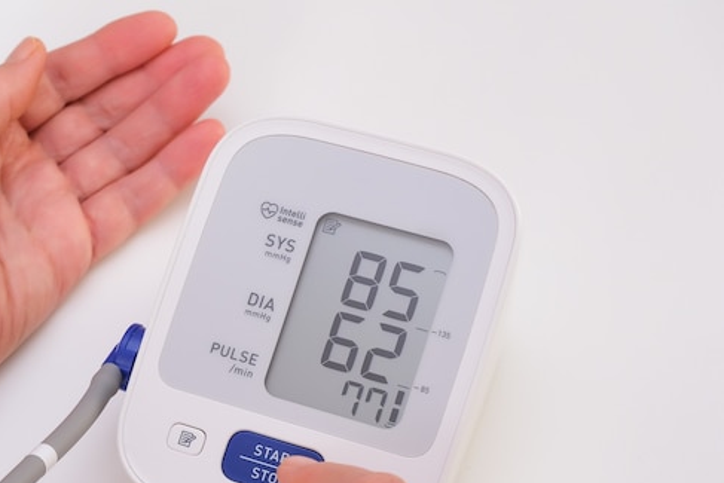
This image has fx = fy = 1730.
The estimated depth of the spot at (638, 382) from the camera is 55.4 centimetres.
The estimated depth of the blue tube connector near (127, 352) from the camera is 53.0 centimetres.
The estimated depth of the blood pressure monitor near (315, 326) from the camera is 52.4 centimetres.
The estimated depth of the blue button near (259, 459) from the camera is 51.5 centimetres.
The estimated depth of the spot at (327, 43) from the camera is 60.8 centimetres.
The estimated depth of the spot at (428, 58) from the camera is 60.3 centimetres.
